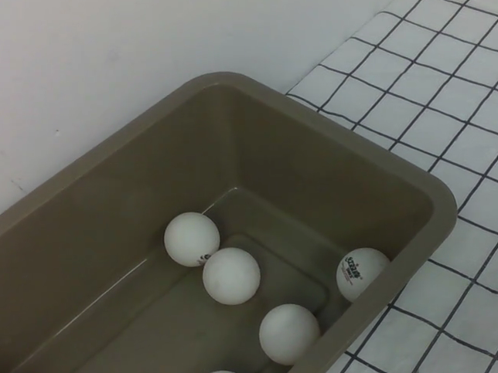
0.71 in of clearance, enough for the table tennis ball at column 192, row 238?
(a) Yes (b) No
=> b
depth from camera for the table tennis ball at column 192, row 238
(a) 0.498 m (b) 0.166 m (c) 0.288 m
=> a
